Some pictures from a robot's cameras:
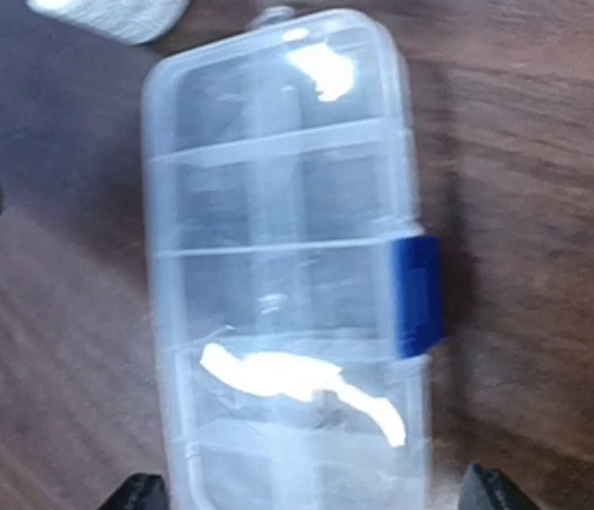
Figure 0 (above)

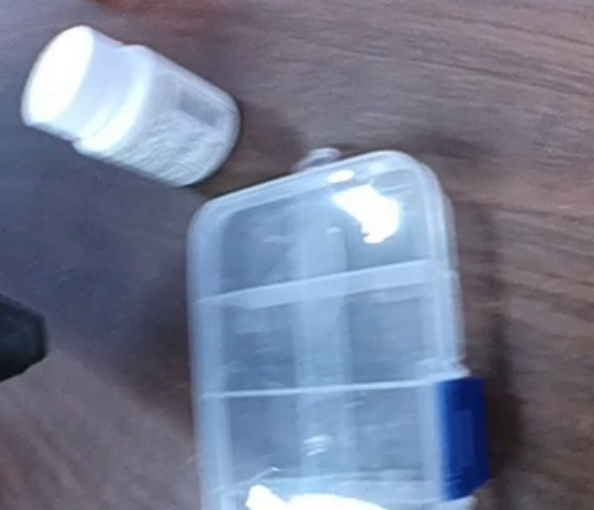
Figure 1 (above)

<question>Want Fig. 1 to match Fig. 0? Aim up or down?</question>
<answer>down</answer>
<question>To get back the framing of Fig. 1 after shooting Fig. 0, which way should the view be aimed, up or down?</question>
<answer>up</answer>
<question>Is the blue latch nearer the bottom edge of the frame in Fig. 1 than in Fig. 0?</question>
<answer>yes</answer>
